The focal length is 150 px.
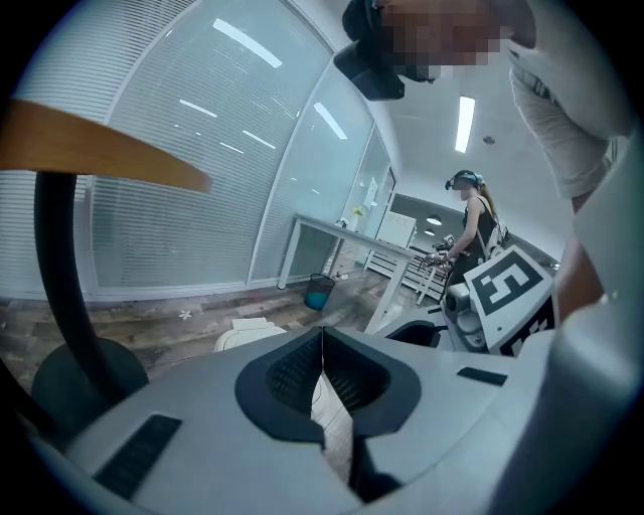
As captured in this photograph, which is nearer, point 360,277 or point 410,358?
point 410,358

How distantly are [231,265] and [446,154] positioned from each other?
15.468 ft

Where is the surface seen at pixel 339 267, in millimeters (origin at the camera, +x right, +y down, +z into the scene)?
(264, 186, 2475)

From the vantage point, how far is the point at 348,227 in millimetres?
1847

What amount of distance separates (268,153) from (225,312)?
1133mm

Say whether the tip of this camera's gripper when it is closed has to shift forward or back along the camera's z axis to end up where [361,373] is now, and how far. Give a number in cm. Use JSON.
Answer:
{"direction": "back", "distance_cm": 4.2}

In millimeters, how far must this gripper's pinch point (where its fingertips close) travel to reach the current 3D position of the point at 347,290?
2002

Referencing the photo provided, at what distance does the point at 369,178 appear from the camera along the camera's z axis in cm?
222.7

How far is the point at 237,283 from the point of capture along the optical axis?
115.1 centimetres

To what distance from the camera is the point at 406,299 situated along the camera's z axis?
8.406 feet

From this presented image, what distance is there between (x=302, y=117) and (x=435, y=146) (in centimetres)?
365.3

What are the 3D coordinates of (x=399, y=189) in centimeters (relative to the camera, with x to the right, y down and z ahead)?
(199.8, -173.4, 355.6)

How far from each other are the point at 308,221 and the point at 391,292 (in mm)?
841

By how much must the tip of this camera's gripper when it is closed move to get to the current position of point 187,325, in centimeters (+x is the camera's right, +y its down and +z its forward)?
(-76.4, 33.6, 52.7)

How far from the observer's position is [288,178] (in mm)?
1143

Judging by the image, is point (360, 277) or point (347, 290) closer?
point (347, 290)

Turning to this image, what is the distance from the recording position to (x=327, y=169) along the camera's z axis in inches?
56.56

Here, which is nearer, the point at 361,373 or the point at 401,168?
the point at 361,373

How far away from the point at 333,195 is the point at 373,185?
1.19 metres

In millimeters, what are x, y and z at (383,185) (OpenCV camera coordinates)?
(1237, -1442, 2841)

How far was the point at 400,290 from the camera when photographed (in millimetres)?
3072

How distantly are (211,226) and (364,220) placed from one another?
2396 millimetres

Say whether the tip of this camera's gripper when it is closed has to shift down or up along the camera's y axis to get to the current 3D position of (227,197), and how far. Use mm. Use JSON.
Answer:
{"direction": "up", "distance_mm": 427}

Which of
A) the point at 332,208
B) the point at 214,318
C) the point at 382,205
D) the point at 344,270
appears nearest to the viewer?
the point at 214,318

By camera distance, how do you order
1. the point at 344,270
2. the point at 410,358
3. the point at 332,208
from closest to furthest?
the point at 410,358
the point at 332,208
the point at 344,270

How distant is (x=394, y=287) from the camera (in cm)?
90.2

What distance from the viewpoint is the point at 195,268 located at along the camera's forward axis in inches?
32.94
